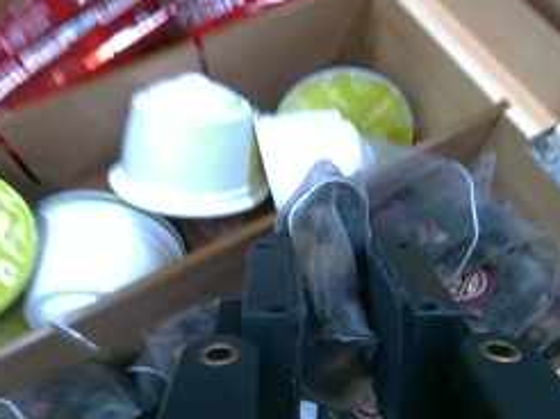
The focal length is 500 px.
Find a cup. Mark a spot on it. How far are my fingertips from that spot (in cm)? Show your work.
Where the fingertips would meet: pixel (325, 265), depth ≈ 11.2 cm
Cup: pixel (187, 169), depth ≈ 14.7 cm
Forward = object depth − fingertip depth = 14.7 − 11.2 = 3.5 cm
Right of the fingertips ≈ -3.8 cm
Down from the fingertips ≈ -2.6 cm
Straight-line distance = √(forward² + right² + down²) = √(3.5² + (-3.8)² + (-2.6)²) = 5.8 cm
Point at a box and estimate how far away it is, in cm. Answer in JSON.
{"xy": [429, 23], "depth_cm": 16.3}
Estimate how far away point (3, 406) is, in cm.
12.8
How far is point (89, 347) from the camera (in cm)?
13.0
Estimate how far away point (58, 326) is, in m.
0.12
